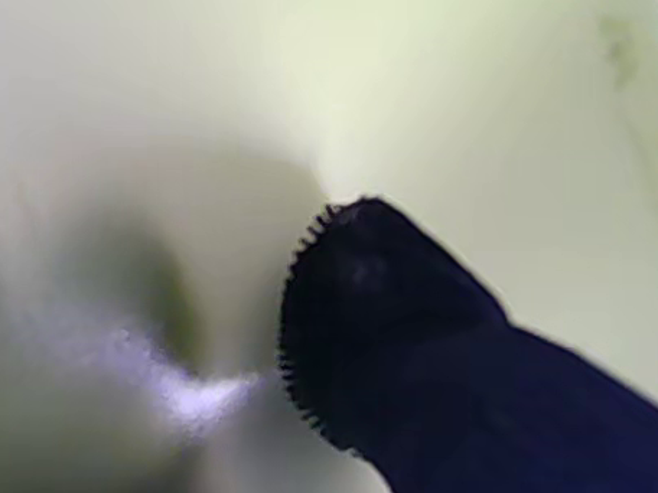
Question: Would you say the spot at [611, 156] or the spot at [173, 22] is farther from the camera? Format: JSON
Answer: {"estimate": "spot at [611, 156]"}

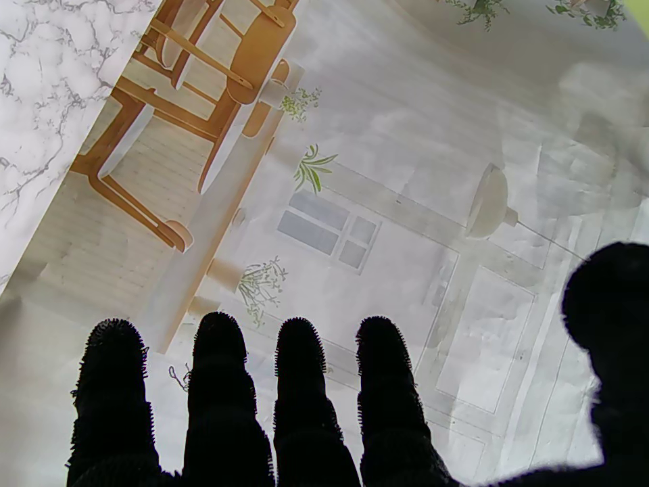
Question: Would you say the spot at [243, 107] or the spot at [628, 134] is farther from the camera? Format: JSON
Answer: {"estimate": "spot at [628, 134]"}

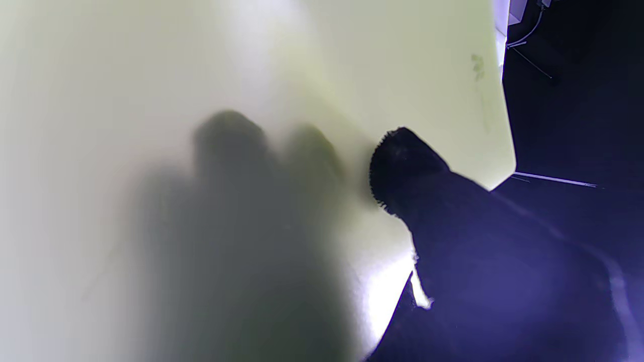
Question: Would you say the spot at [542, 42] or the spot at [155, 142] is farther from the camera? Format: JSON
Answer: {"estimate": "spot at [542, 42]"}

